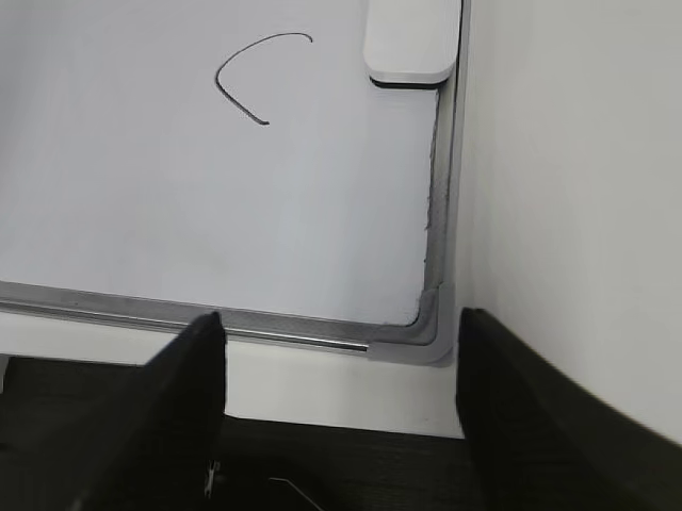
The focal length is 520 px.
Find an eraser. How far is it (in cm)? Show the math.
Pixel: (410, 40)
Edges: (364, 40), (457, 42)
Size in the image = √((457 − 364)² + (42 − 40)²) = 93 px
Real size ≈ 6.6 cm
Depth = focal length × real size ÷ size in the image = 520 × 6.6 ÷ 93 = 36.9 cm
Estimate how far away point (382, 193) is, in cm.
33.7
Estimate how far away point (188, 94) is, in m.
0.381
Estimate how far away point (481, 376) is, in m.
0.105
